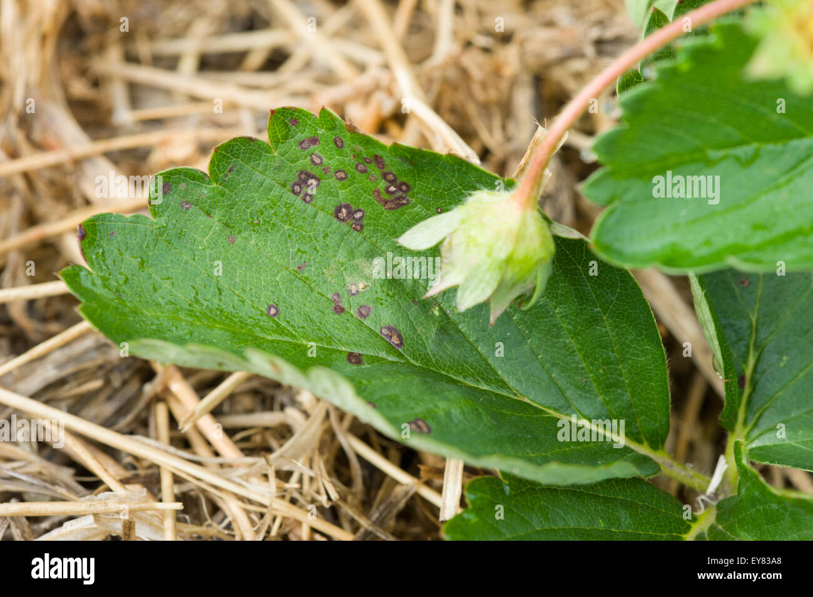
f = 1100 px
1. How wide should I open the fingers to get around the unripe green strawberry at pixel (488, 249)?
Best guess: 0.018 m.
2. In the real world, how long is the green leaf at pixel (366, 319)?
Around 0.080 m long.
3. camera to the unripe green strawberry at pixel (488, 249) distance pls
0.129 m, roughly.
